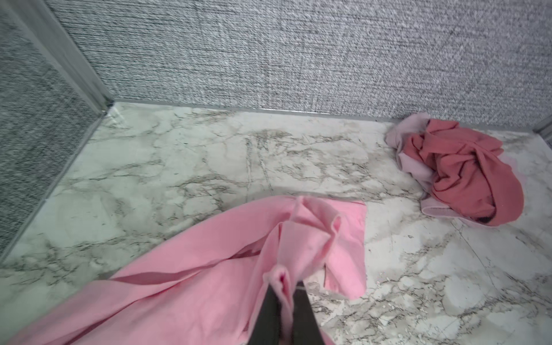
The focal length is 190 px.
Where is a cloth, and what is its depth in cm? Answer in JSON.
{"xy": [455, 159], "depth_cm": 34.1}
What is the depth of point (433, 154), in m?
0.371
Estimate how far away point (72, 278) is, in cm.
28.3
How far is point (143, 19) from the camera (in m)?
0.370
